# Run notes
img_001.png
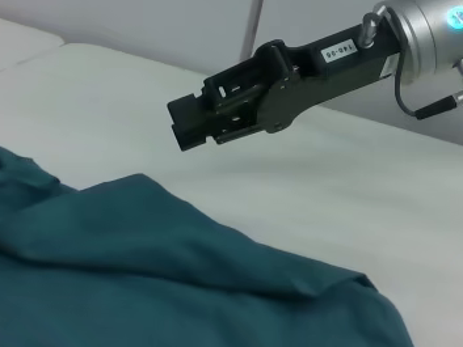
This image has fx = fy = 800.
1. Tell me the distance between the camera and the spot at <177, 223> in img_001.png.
474 mm
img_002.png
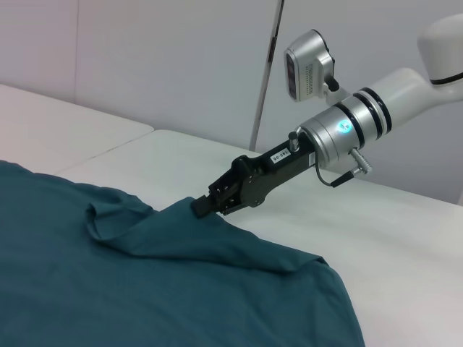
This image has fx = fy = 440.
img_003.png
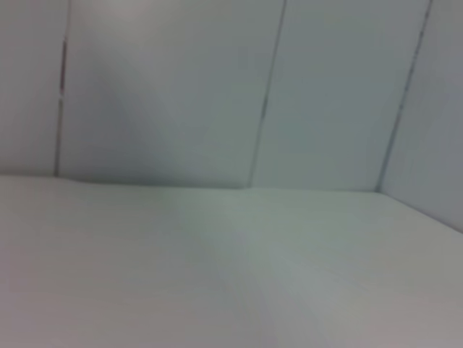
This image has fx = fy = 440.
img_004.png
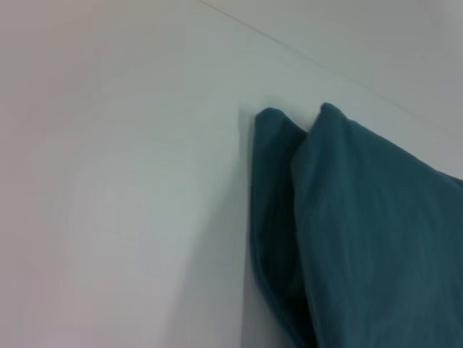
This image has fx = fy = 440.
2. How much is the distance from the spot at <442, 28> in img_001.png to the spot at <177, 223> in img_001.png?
192 mm
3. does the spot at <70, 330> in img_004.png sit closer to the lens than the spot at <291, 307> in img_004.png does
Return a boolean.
True
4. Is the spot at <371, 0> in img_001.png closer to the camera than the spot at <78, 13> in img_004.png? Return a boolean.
False
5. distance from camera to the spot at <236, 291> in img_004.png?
237 mm
